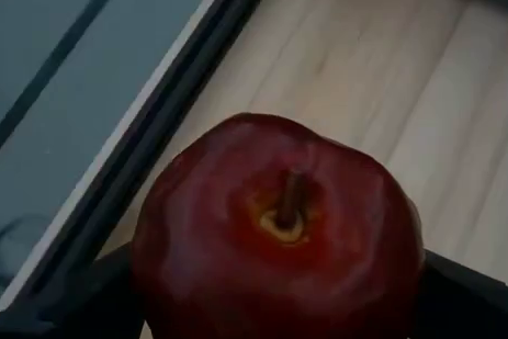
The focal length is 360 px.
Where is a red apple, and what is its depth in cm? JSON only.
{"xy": [274, 253], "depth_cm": 6.8}
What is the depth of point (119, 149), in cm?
21.7
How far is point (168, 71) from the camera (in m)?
0.227
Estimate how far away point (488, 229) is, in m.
0.193
